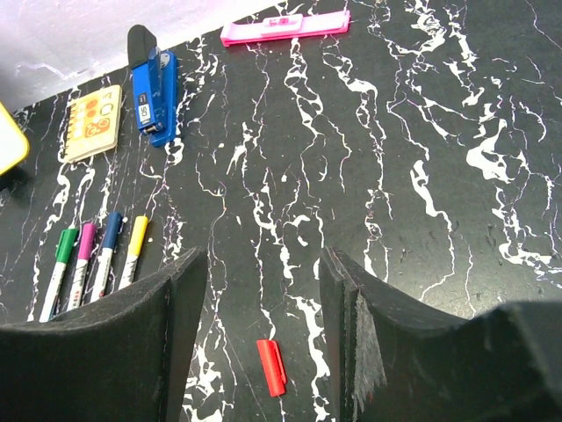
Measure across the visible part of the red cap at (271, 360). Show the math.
True size ≈ 4.1 cm
Edge pixels: (266, 339), (280, 395)
Size in the image = √((280 − 266)² + (395 − 339)²) = 58 px
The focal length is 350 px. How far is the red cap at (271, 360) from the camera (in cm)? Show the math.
Depth = focal length × true size / size in the image = 350 × 4.1 / 58 = 24.7 cm
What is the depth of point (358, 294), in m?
0.091
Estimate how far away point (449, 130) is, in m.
0.297
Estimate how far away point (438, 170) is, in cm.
28.7
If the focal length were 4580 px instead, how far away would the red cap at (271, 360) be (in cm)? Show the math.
Depth = focal length × true size / size in the image = 4580 × 4.1 / 58 = 323.8 cm
